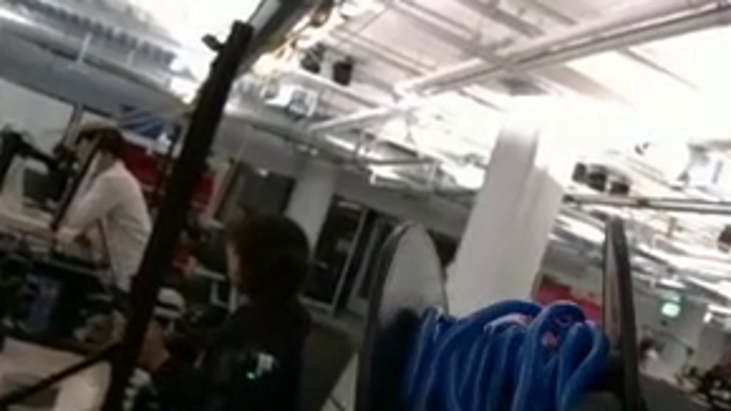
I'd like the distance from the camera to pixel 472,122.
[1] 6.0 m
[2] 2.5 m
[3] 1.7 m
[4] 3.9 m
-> 1
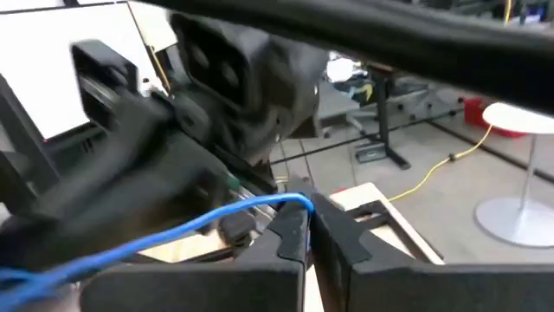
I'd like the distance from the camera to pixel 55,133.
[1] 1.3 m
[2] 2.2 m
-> 2
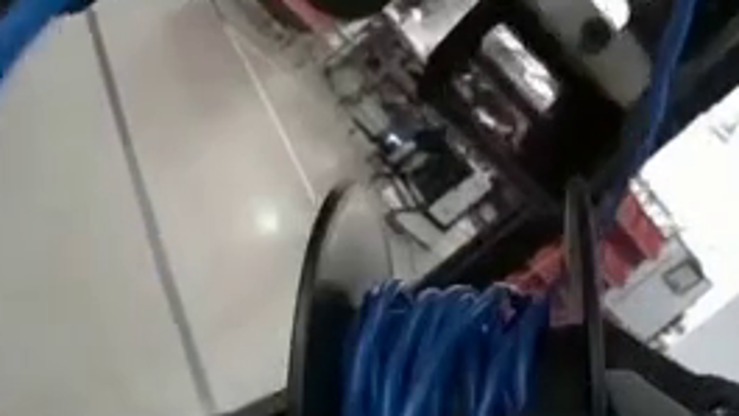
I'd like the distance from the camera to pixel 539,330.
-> 0.1 m
